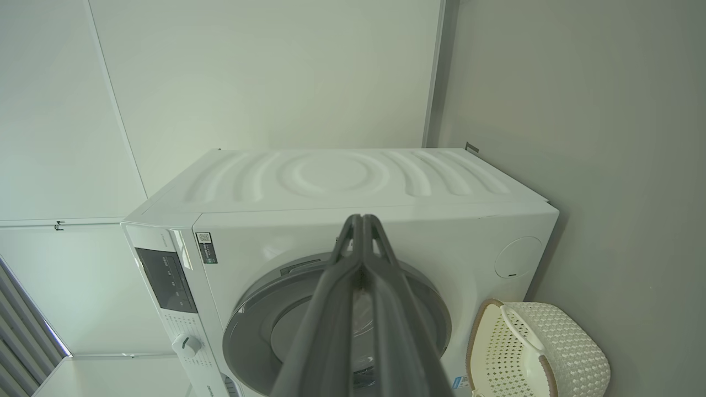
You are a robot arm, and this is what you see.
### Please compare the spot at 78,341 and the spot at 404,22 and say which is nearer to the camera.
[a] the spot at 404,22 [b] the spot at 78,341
[a] the spot at 404,22

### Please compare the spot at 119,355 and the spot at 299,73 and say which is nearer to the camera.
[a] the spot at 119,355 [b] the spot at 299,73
[b] the spot at 299,73

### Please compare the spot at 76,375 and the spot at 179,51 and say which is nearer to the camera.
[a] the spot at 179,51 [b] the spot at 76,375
[a] the spot at 179,51

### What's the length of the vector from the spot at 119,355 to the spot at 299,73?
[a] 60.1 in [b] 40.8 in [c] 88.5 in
[a] 60.1 in

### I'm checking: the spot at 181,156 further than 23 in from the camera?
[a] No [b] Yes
[b] Yes

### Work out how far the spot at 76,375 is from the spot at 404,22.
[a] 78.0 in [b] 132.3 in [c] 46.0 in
[a] 78.0 in

